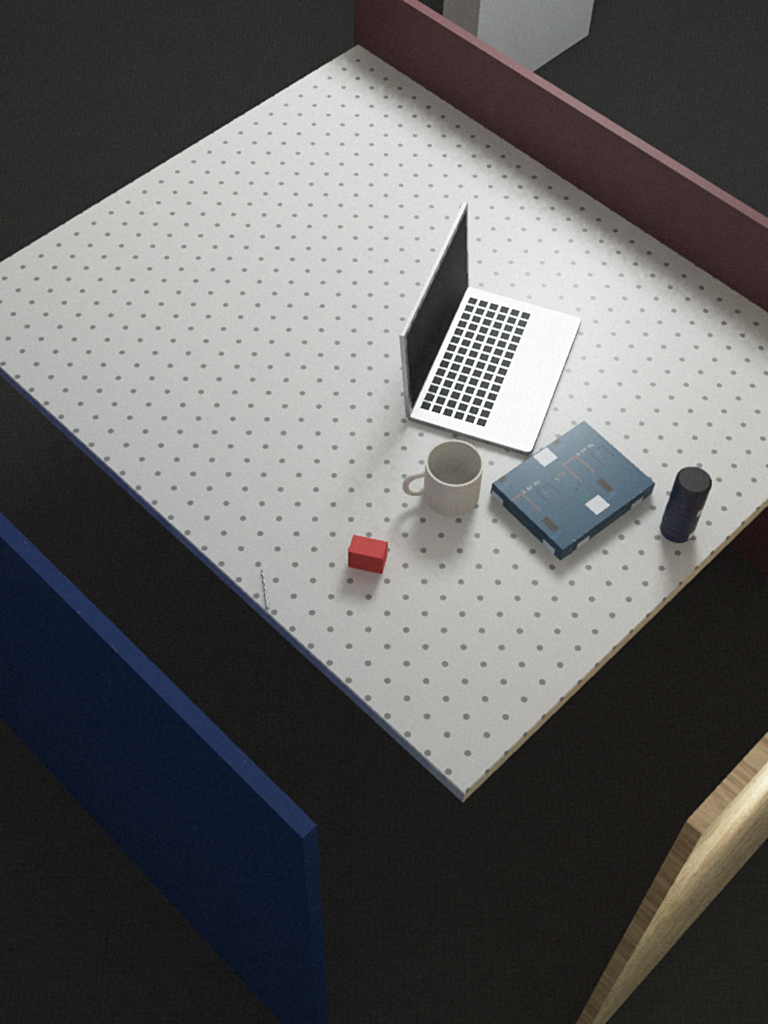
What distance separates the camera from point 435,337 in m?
2.212

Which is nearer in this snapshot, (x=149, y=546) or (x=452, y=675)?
(x=452, y=675)

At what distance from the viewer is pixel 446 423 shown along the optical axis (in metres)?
2.180

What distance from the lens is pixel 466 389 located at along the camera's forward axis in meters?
2.219

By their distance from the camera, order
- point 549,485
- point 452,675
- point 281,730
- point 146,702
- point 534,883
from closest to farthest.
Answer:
point 146,702 < point 452,675 < point 549,485 < point 534,883 < point 281,730

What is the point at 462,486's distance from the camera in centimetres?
202.9

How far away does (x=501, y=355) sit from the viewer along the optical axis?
89.07 inches

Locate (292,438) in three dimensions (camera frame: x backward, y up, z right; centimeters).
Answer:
(-217.2, 11.8, -14.7)

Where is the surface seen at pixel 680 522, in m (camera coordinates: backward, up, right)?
(-2.024, -0.016, 0.443)

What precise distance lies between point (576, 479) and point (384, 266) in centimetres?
56.5

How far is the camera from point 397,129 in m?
2.595

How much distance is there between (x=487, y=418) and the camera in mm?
2187

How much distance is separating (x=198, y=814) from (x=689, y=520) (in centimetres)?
83.9

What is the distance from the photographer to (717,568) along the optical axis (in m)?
2.801

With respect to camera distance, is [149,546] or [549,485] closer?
[549,485]

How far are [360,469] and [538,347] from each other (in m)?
0.387

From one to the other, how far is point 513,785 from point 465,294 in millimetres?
909
